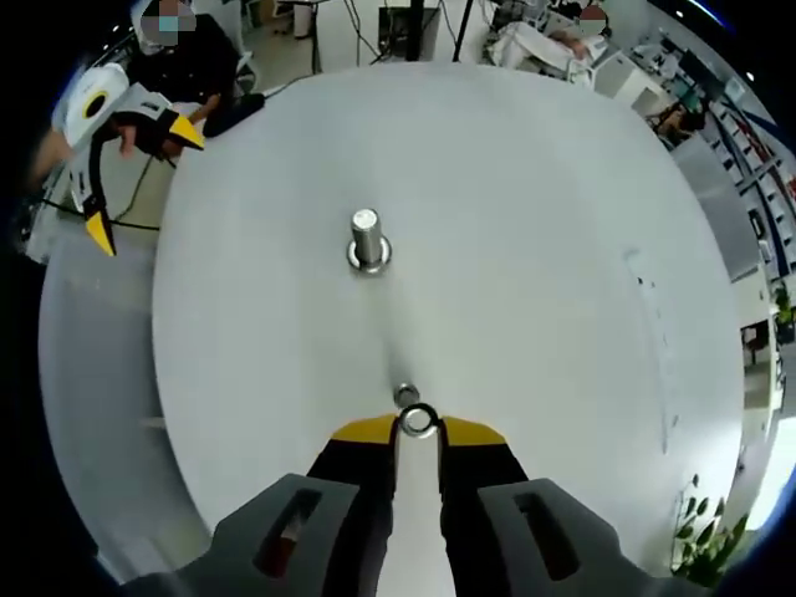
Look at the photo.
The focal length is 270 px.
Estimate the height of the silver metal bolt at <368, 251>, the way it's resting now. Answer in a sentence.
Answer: In this pose, the height of the silver metal bolt at <368, 251> is 66 millimetres.
